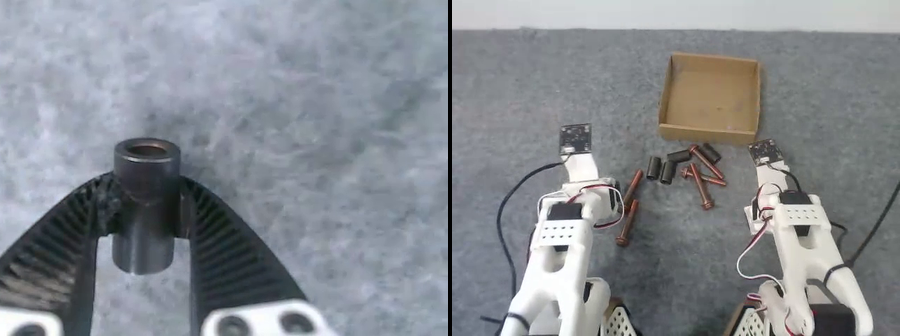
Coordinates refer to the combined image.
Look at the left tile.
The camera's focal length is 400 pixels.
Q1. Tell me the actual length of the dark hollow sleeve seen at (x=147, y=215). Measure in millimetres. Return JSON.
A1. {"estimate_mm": 38}

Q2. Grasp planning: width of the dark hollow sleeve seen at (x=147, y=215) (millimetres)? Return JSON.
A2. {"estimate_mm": 16}

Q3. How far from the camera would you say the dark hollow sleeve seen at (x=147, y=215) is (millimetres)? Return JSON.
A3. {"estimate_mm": 109}

